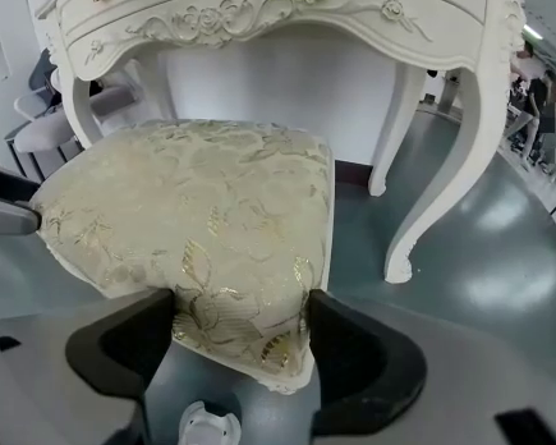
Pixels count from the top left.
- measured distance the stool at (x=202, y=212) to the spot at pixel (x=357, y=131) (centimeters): 74.5
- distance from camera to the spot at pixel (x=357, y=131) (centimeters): 67.1
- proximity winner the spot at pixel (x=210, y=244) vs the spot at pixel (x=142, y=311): spot at pixel (x=142, y=311)
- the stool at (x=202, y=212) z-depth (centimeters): 10.2
